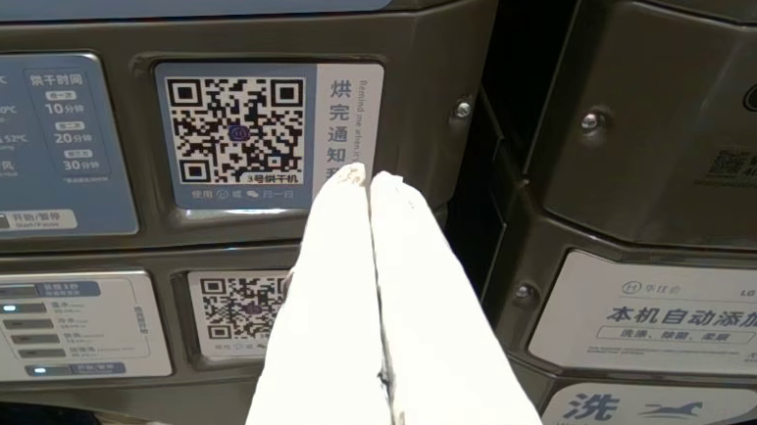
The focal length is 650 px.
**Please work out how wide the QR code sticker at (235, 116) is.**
about 0.061 m

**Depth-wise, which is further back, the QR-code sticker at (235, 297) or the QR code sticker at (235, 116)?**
the QR-code sticker

